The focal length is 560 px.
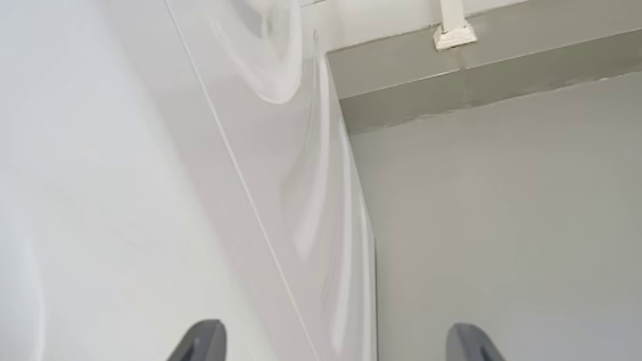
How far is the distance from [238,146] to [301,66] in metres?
0.189

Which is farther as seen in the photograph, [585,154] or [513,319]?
[585,154]

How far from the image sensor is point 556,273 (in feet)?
1.878

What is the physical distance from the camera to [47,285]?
22.6cm

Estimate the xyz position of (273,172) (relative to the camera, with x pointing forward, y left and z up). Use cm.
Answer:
(30.1, 2.5, 0.3)

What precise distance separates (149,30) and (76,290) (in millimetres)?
111

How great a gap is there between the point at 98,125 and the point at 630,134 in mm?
712

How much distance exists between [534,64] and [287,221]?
24.96 inches

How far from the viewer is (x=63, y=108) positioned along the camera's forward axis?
0.181 metres

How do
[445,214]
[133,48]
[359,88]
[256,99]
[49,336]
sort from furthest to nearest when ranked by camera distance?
[359,88] → [445,214] → [256,99] → [49,336] → [133,48]

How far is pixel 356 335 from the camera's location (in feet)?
1.453

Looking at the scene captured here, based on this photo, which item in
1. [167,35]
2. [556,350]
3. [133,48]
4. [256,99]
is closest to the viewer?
[133,48]

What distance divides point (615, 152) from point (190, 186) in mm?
652

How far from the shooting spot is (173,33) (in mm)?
207

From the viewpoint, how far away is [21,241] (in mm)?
222

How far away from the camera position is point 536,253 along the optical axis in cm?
60.4

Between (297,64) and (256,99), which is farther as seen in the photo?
(297,64)

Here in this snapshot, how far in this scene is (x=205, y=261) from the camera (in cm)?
21.4

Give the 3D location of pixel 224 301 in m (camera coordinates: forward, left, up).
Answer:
(0.225, 0.039, -0.050)

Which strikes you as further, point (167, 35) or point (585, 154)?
point (585, 154)

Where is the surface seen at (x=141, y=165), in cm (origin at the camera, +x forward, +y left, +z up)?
(19.1, 6.1, 0.5)

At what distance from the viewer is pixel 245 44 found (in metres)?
0.296

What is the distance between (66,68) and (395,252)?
1.767 ft
